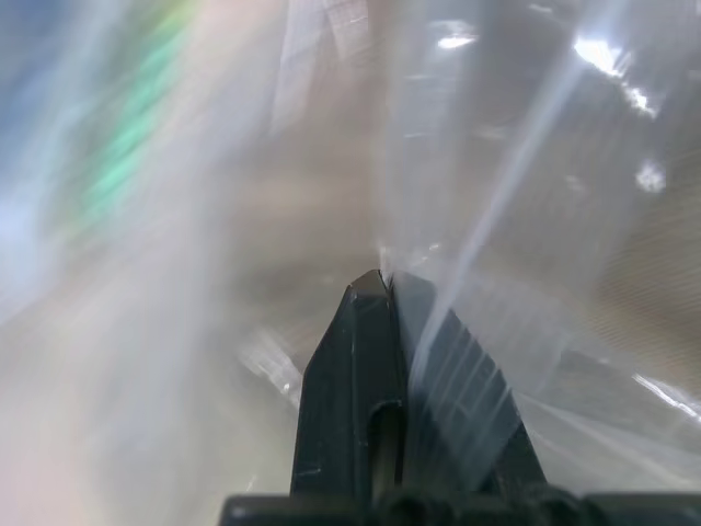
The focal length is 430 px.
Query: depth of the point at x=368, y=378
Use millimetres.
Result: Approx. 65 mm
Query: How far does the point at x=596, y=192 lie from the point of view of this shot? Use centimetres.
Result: Approx. 10.8 cm
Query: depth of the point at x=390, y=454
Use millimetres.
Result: Approx. 62 mm
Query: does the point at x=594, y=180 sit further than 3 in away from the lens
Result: Yes
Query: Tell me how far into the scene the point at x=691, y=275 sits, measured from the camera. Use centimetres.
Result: Approx. 8.9 cm
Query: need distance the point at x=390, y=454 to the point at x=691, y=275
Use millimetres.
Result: Approx. 75 mm
